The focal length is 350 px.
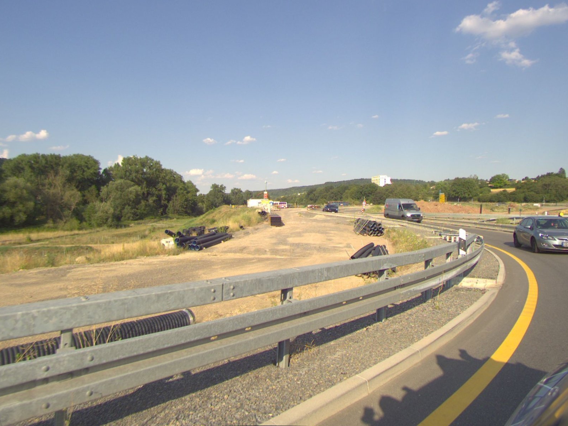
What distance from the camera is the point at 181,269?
45.9 ft

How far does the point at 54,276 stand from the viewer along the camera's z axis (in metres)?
12.4

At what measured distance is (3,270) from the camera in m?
13.2

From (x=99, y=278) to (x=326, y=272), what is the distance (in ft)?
27.4

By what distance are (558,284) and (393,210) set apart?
34.4 m

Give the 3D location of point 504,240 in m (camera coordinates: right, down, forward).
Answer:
(12.15, 1.47, 20.13)

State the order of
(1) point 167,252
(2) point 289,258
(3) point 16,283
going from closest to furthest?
(3) point 16,283, (2) point 289,258, (1) point 167,252

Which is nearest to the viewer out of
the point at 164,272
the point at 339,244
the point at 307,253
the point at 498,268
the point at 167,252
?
the point at 498,268

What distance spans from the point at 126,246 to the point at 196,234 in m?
6.10

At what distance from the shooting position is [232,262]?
55.2 feet

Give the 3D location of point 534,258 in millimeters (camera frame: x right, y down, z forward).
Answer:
(8686, 1539, 12723)

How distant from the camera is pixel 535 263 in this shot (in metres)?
11.4

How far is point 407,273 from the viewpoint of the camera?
10.6 meters

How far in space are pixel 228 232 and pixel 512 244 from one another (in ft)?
68.4

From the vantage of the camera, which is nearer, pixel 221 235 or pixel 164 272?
pixel 164 272

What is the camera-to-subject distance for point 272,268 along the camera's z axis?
1510cm

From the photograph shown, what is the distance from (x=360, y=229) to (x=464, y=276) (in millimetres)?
21493

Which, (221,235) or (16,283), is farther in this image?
(221,235)

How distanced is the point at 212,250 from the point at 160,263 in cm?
566

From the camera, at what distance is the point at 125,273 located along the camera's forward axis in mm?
12896

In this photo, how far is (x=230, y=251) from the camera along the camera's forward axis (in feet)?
70.5

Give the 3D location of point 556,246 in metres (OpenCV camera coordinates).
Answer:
(10.50, 1.27, 14.20)

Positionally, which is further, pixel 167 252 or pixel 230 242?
pixel 230 242
